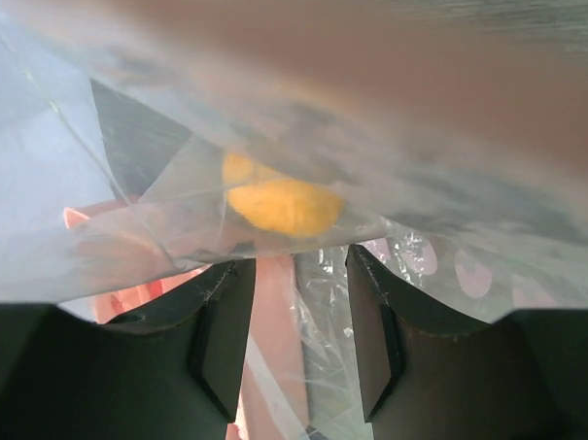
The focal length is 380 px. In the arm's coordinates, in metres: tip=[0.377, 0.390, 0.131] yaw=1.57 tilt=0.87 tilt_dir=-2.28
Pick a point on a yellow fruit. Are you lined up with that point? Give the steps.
Yellow fruit: pixel (280, 204)
Spot straight below the gripper: (426, 189)
Gap right in the picture ≈ -0.072 m
Gap up in the picture ≈ -0.014 m
Picture right, in the arm's axes = (cos(yaw), sin(yaw)) = (cos(1.57), sin(1.57)) = (0.001, 1.000)
Picture up, in the arm's axes = (-sin(yaw), cos(yaw)) = (-1.000, 0.001)
Move = gap right × picture right + gap up × picture up = -0.072 × (0.001, 1.000) + (-0.014) × (-1.000, 0.001) = (0.014, -0.072) m
New position = tip + move = (0.377, 0.390) + (0.014, -0.072) = (0.391, 0.318) m
Length of the move = √(0.014² + (-0.072)²) = 0.073 m
Lined up (within 0.02 m)? 0.073 ≥ 0.02, so no
